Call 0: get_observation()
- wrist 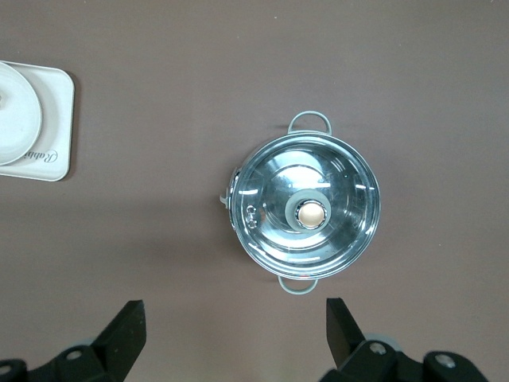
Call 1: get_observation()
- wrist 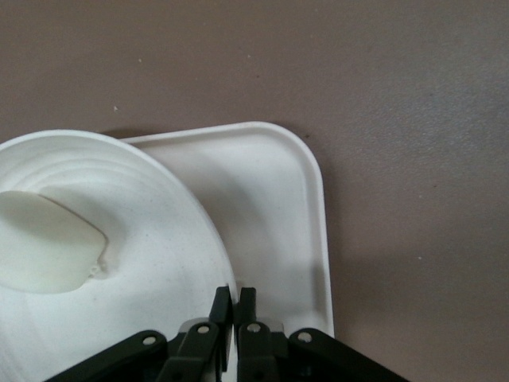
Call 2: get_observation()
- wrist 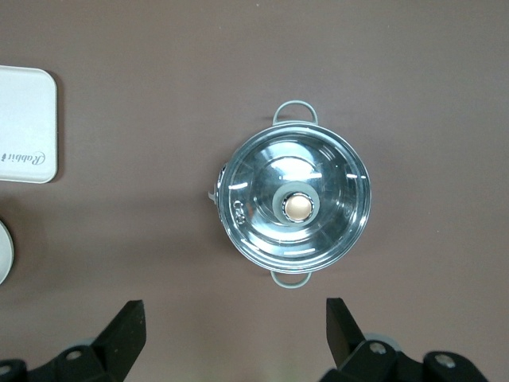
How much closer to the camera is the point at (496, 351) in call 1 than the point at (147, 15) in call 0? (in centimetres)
43.2

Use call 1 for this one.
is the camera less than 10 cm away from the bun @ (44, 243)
nope

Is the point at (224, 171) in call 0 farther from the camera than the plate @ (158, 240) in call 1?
yep

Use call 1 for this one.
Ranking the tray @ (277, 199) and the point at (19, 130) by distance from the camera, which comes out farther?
point at (19, 130)

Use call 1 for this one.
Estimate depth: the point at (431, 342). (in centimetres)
15.8

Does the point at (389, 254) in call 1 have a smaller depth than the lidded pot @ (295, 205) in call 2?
yep

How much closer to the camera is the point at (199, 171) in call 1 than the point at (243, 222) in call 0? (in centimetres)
35.2

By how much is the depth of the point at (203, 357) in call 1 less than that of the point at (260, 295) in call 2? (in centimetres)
55.9

